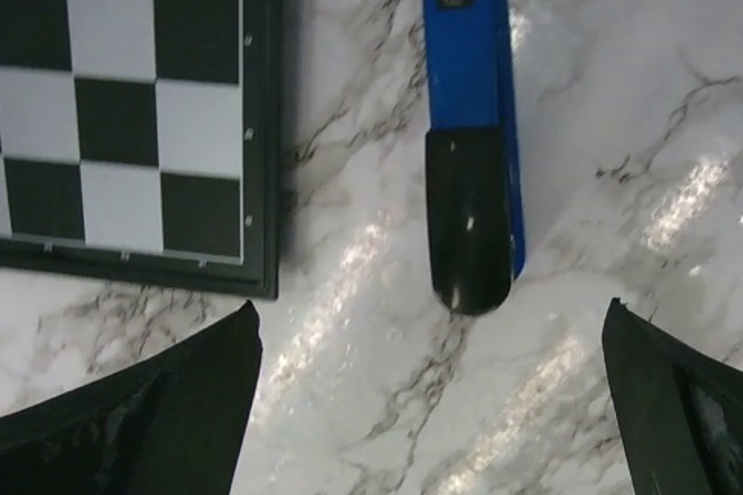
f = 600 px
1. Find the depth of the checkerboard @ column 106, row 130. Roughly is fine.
0.25m
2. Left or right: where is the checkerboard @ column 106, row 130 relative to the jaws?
left
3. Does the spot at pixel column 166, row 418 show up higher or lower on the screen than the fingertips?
lower
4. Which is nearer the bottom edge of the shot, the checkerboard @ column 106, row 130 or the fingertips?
the fingertips
